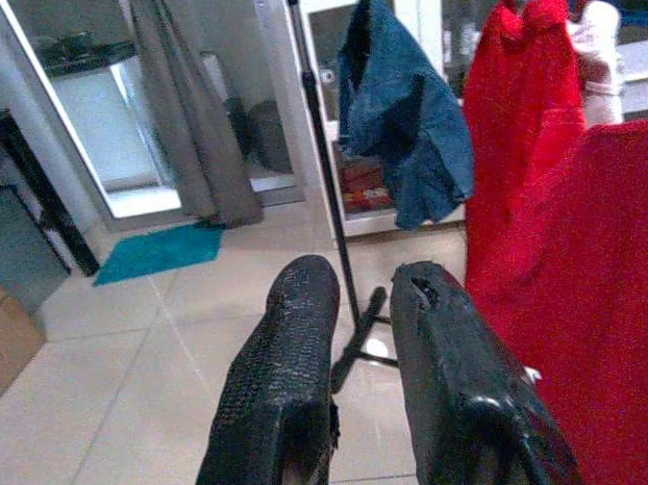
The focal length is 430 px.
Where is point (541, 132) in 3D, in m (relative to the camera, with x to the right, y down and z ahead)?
(0.285, -0.144, 0.552)

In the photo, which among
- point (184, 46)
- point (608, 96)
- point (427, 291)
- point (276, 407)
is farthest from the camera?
point (184, 46)

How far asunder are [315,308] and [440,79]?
0.620m

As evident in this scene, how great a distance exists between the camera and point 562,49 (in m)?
0.517

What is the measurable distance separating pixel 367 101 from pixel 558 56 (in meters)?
0.274

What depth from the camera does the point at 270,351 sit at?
66 millimetres

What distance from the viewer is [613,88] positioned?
498 mm

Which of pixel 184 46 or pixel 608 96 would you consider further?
pixel 184 46

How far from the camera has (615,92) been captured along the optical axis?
0.499 metres

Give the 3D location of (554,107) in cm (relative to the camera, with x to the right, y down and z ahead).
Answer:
(29.4, -17.2, 53.4)

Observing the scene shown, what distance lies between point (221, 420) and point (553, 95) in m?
0.606

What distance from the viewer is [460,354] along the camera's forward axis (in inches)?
2.56

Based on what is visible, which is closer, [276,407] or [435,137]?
[276,407]

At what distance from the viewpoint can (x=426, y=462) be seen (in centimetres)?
7.1

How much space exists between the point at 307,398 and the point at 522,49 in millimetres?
666

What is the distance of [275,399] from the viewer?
0.192 feet

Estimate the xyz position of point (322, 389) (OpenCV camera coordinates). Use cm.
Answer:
(0.0, 2.2, 6.3)

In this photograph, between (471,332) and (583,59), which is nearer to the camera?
(471,332)

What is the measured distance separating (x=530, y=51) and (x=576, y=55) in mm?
69

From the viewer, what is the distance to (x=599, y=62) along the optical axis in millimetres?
498

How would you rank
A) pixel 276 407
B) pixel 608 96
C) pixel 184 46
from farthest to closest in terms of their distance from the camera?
pixel 184 46, pixel 608 96, pixel 276 407

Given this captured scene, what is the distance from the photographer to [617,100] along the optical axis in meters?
0.501

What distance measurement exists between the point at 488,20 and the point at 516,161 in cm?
23.0
